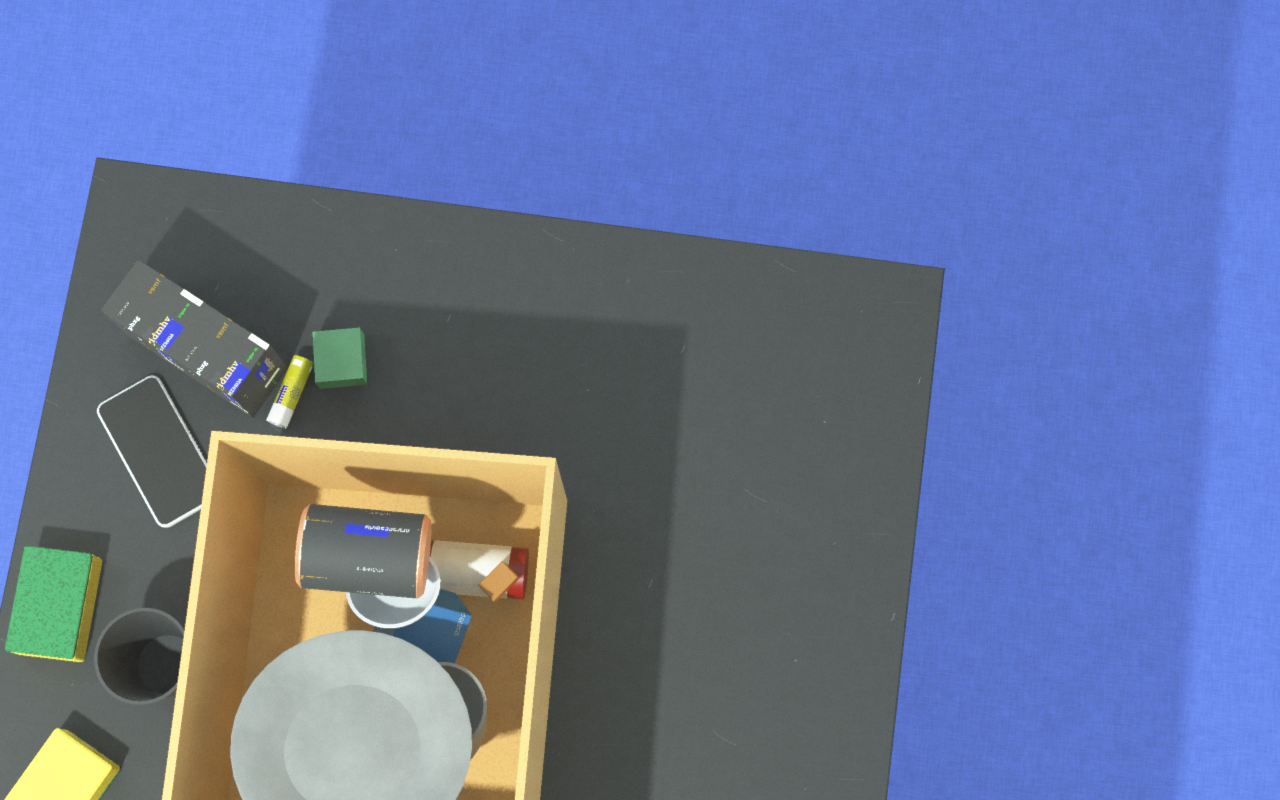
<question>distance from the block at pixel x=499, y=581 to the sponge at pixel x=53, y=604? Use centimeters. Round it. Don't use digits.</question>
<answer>forty-three centimetres</answer>
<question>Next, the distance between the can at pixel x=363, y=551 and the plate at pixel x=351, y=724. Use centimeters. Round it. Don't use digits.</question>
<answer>fifteen centimetres</answer>
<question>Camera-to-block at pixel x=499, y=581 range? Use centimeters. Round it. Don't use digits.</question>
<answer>one hundred seventy-eight centimetres</answer>
